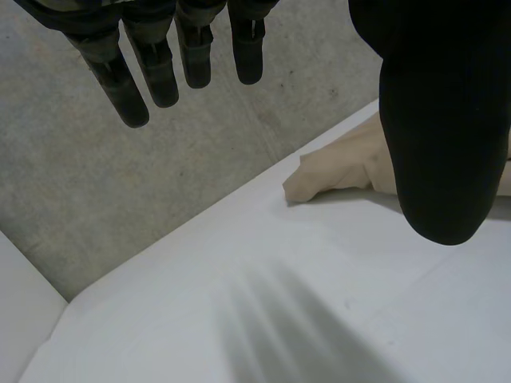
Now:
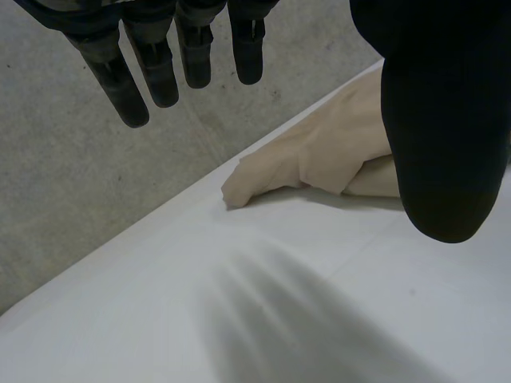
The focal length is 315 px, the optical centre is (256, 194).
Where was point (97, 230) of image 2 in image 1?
[160, 223]
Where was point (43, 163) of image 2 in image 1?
[115, 158]
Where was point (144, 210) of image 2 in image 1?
[202, 205]
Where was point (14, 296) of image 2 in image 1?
[87, 279]
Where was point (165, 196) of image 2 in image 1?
[223, 192]
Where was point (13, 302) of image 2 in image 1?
[86, 285]
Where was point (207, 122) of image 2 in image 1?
[265, 120]
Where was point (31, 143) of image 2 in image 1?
[105, 139]
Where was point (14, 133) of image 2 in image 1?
[92, 130]
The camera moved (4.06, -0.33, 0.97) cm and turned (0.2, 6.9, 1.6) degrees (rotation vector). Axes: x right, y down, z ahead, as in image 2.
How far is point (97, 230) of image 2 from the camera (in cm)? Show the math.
In image 1: (160, 223)
Lens distortion: small
Without the rotation = (160, 223) rotated by (-0.2, -6.9, -1.6) degrees = (118, 229)
Disparity in x = 118 - 97 = 21 px
Pixels from centre = 118 - 256 = -138 px
Depth = (focal length · move right - pixels from centre · move ahead) / disparity = (315 · 4.06 - (-138) · 0.97) / 21 = (1278.9 - (-133.86)) / 21 = 1412.76 / 21 = 67.3 cm
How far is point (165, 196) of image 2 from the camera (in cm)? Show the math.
In image 1: (223, 192)
Lens distortion: small
Without the rotation = (223, 192) rotated by (-0.2, -6.9, -1.6) degrees = (184, 195)
Disparity in x = 184 - 165 = 19 px
Pixels from centre = 184 - 256 = -72 px
Depth = (focal length · move right - pixels from centre · move ahead) / disparity = (315 · 4.06 - (-72) · 0.97) / 19 = (1278.9 - (-69.84)) / 19 = 1348.74 / 19 = 71.0 cm
